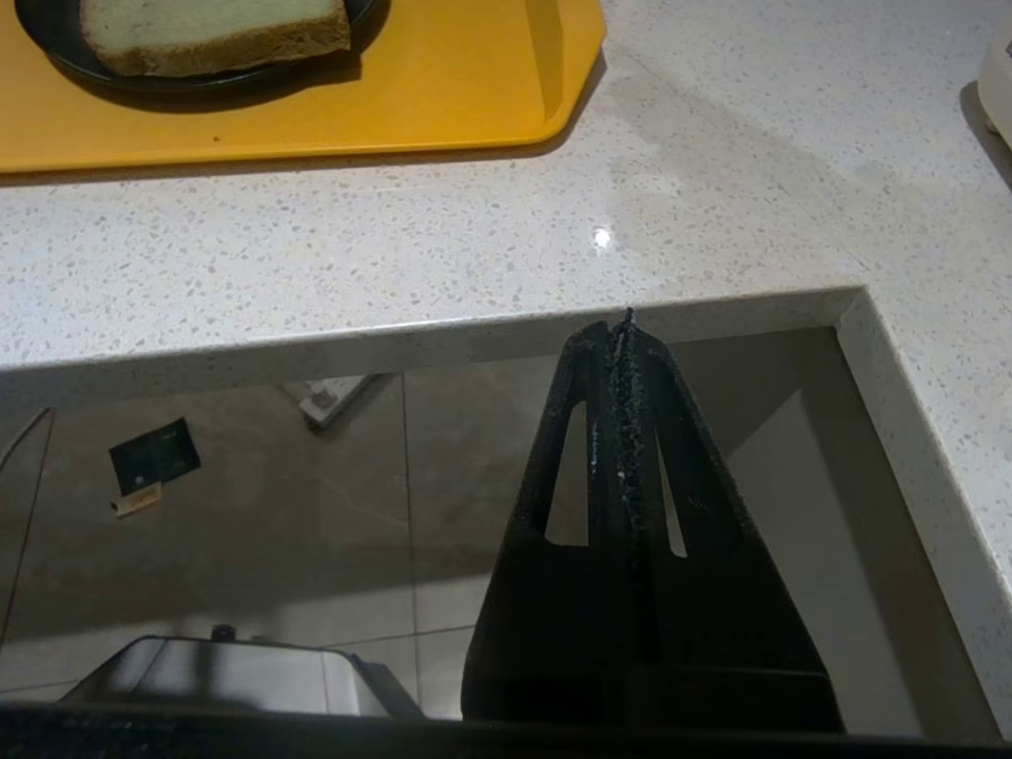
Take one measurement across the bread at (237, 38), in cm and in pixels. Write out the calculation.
Actual size ≈ 12.9 cm
Edges: (84, 38), (349, 38)
Apparent size = 349 - 84 = 265 px
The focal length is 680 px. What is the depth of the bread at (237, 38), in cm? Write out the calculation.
Depth = focal length · actual size / apparent size = 680 · 12.9 / 265 = 33.1 cm
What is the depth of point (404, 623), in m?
0.978
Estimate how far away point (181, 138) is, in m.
0.349
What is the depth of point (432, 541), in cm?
104.0
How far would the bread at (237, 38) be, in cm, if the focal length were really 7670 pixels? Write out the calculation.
Depth = focal length · actual size / apparent size = 7670 · 12.9 / 265 = 373.4 cm
